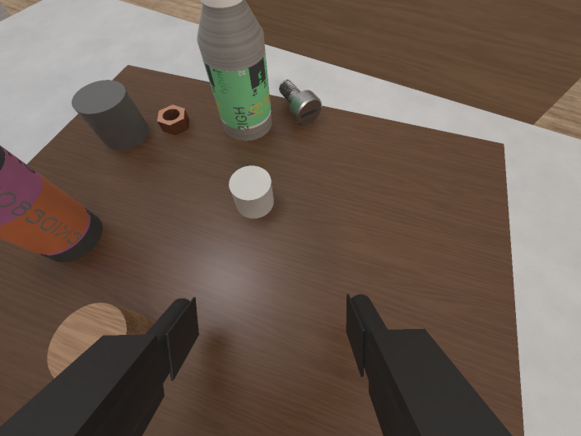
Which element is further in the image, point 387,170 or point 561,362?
point 387,170

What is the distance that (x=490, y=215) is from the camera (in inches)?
8.68

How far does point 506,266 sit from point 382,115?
0.177 m

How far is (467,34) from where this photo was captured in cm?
47.2

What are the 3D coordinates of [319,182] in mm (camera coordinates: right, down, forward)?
(26, -32, 239)

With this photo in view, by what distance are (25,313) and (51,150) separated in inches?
6.21

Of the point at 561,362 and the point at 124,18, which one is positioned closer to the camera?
the point at 561,362

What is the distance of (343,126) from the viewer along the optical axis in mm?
271

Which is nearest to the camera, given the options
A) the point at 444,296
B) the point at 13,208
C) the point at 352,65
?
the point at 13,208

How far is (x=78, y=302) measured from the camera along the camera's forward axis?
0.192 m

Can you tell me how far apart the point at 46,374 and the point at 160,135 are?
0.687ft

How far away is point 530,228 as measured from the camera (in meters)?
0.215

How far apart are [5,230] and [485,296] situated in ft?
1.032

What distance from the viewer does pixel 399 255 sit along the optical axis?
0.673ft

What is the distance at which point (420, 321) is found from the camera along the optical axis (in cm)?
18.3

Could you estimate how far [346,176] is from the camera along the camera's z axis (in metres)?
0.241

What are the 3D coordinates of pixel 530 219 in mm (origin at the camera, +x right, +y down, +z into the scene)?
(199, 1, 219)
